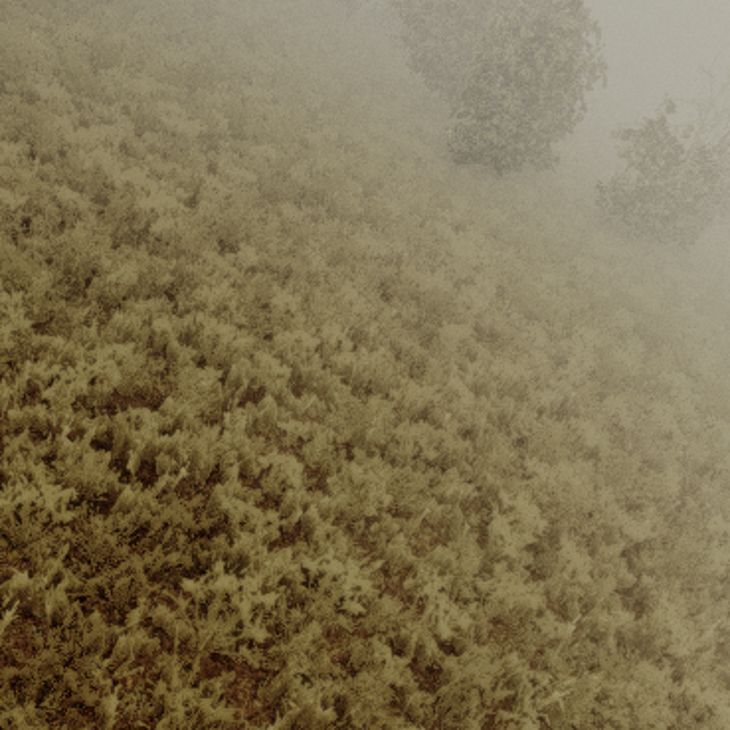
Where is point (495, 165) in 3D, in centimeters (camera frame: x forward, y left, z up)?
(1733, -367, 559)

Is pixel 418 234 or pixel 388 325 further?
pixel 418 234

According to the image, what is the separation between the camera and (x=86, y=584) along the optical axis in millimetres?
4522

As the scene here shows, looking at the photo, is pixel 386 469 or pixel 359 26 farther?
pixel 359 26

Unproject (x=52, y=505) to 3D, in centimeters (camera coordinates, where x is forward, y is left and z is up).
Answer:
(460, 219, -98)

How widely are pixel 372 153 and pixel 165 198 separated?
653 centimetres

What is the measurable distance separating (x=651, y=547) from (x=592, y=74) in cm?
1542

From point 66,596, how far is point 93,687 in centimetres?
60

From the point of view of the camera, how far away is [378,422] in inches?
263

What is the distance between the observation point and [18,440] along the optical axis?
16.4 feet

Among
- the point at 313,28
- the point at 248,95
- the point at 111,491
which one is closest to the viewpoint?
the point at 111,491

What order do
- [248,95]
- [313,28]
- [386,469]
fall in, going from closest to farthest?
[386,469] → [248,95] → [313,28]

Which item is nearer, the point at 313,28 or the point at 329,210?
the point at 329,210

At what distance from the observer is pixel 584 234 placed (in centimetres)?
1783

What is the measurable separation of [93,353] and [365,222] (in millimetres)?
6230

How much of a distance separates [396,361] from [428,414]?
48.4 inches

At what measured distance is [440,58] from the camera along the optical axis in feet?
67.5

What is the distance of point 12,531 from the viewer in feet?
15.7

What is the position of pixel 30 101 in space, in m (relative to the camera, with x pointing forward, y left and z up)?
(9.63, 5.00, 3.97)

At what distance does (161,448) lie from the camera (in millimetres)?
5696

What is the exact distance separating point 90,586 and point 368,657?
2.04m

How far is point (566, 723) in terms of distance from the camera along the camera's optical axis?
501cm

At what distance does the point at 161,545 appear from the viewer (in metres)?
4.54
